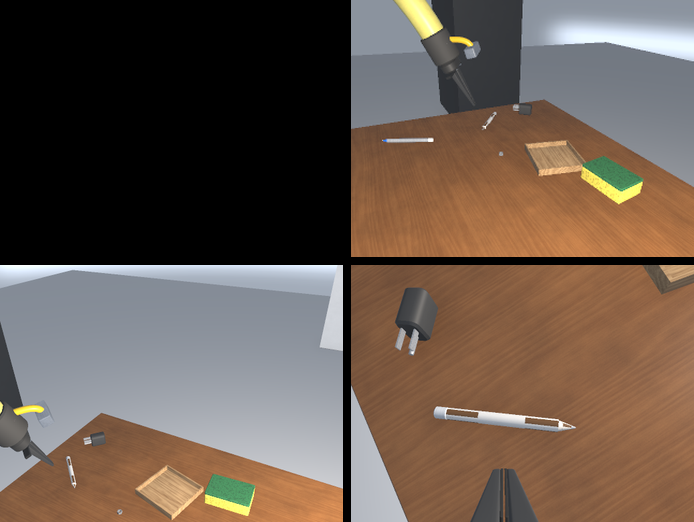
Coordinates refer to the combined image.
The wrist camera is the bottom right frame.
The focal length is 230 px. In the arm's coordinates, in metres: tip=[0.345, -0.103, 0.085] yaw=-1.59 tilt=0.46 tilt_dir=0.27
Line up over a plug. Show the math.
Plug: at (415, 317)
Going straight down, the gripper lands at: (513, 467)
Error right in the image: about -0.076 m
Error up in the image: about 0.123 m
Image right, in the arm's axes = (cos(yaw), sin(yaw)) = (cos(-1.59), sin(-1.59)) = (-0.019, -1.000)
Image up, in the arm's axes = (-sin(yaw), cos(yaw)) = (1.000, -0.019)
Move = error right * image right + error up * image up = -0.076 * (-0.019, -1.000) + 0.123 * (1.000, -0.019) = (0.124, 0.074) m
Goal = tip + move = (0.345, -0.103) + (0.124, 0.074) = (0.469, -0.029) m
Length of the move = sqrt(0.124^2 + 0.074^2) = 0.144 m
Lined up before the move (within 0.02 m)? 0.144 >= 0.02, so no
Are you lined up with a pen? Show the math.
Pen: at (501, 419)
Going straight down, the gripper lands at: (513, 467)
Error right in the image: about -0.007 m
Error up in the image: about 0.037 m
Image right, in the arm's axes = (cos(yaw), sin(yaw)) = (cos(-1.59), sin(-1.59)) = (-0.019, -1.000)
Image up, in the arm's axes = (-sin(yaw), cos(yaw)) = (1.000, -0.019)
Move = error right * image right + error up * image up = -0.007 * (-0.019, -1.000) + 0.037 * (1.000, -0.019) = (0.037, 0.006) m
Goal = tip + move = (0.345, -0.103) + (0.037, 0.006) = (0.382, -0.097) m
Length of the move = sqrt(0.037^2 + 0.006^2) = 0.037 m
Lined up (within 0.02 m)? 0.037 >= 0.02, so no
